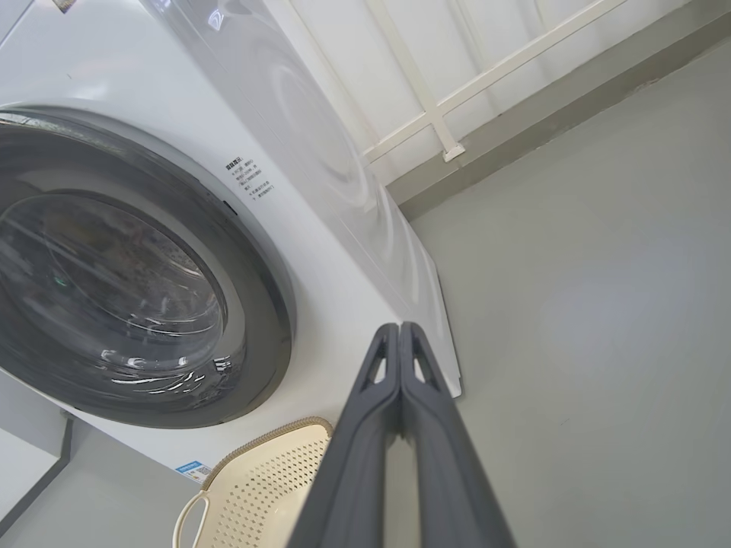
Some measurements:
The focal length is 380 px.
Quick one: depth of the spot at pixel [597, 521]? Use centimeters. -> Somewhere near 36.6 cm.
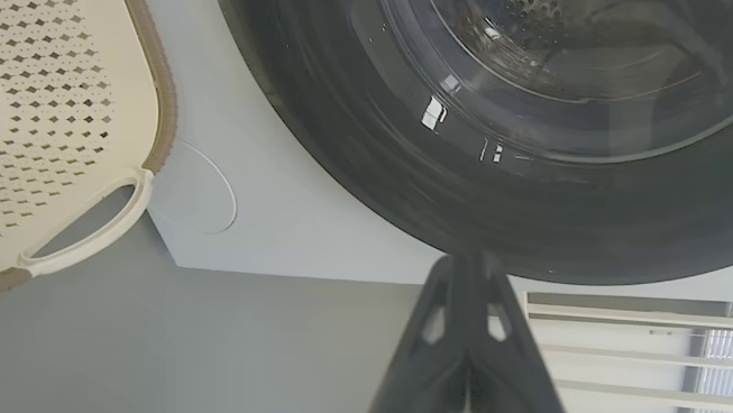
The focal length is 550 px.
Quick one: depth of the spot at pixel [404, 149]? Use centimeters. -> Somewhere near 38.2 cm.
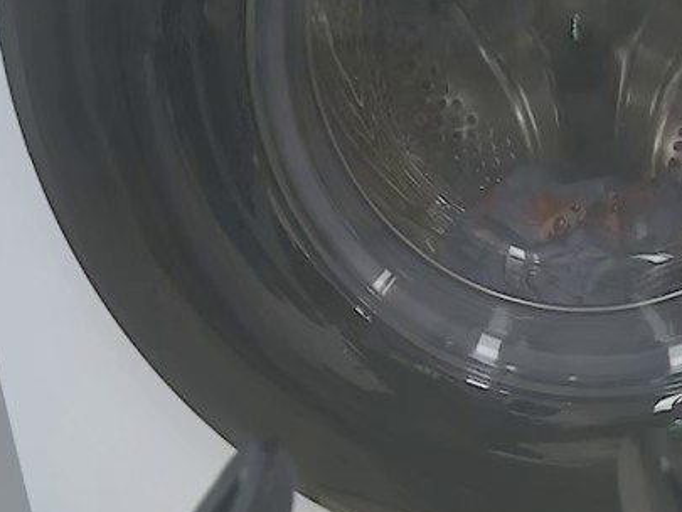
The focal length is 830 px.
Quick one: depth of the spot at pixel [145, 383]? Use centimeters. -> Somewhere near 44.3 cm.
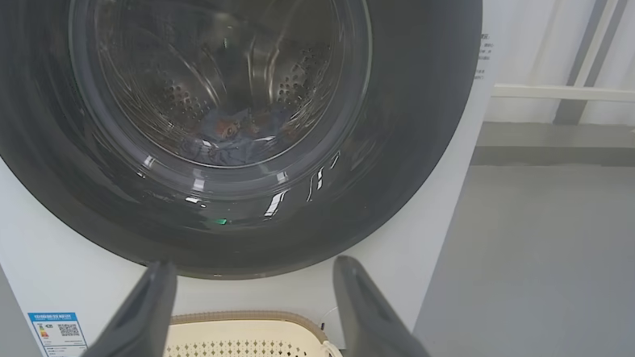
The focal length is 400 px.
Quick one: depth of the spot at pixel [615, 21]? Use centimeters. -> Somewhere near 134.3 cm.
